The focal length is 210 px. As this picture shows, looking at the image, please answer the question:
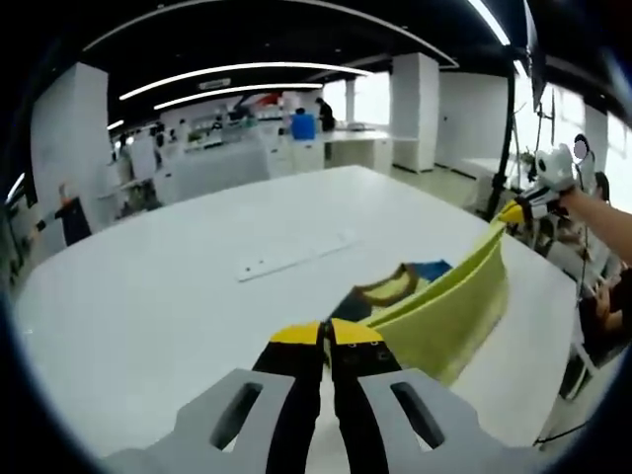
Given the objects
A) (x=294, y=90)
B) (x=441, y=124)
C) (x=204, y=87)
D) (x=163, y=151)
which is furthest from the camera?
(x=294, y=90)

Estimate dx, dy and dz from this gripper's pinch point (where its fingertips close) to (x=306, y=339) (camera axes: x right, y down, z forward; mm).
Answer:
(-6, -1, -34)

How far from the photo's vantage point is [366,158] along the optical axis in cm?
292.0

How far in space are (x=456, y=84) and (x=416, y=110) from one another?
1467 millimetres

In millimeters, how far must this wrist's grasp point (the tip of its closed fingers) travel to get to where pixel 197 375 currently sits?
245

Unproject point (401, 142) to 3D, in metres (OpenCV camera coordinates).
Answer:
(1.531, -1.795, 3.693)

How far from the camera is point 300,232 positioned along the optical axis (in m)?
0.53

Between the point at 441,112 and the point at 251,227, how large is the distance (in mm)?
5011

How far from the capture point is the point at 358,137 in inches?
106.36

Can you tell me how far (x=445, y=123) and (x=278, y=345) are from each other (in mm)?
5155

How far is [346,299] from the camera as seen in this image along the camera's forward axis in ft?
1.10

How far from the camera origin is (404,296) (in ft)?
1.09

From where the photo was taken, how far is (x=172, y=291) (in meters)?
0.34

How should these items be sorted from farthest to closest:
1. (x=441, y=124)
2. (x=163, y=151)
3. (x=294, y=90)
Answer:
(x=294, y=90), (x=441, y=124), (x=163, y=151)

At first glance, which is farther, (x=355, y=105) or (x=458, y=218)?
(x=355, y=105)

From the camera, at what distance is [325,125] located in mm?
4269

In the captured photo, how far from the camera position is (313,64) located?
389.3 cm

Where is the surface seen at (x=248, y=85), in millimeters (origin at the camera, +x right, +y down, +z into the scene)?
(-2314, -4506, 4928)

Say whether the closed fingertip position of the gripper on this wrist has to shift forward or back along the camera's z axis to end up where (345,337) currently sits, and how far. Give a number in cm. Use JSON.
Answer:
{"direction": "back", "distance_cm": 3.4}

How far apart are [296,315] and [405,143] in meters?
4.16

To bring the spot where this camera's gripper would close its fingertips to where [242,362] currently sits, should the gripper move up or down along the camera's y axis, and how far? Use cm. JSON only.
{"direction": "down", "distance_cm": 13.0}

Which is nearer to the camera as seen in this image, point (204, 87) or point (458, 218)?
point (458, 218)

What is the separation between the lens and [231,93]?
485.8cm

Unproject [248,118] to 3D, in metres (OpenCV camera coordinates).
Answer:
(-2.203, -3.344, 5.153)

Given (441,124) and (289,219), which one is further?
(441,124)

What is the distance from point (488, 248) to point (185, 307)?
52.8 centimetres

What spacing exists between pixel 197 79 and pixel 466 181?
7.17 metres
